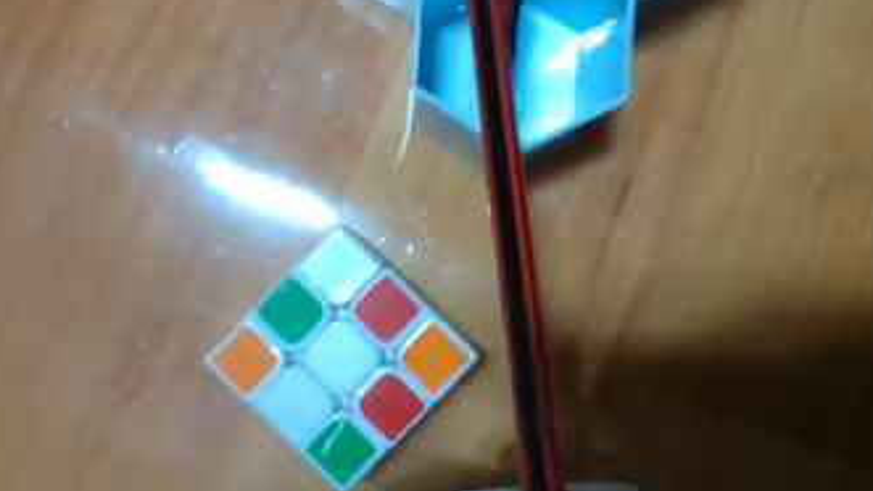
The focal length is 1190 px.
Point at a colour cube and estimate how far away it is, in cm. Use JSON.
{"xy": [341, 357], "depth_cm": 33.2}
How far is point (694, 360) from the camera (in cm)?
38.3
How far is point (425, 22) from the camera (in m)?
0.33
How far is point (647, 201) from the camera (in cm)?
38.4
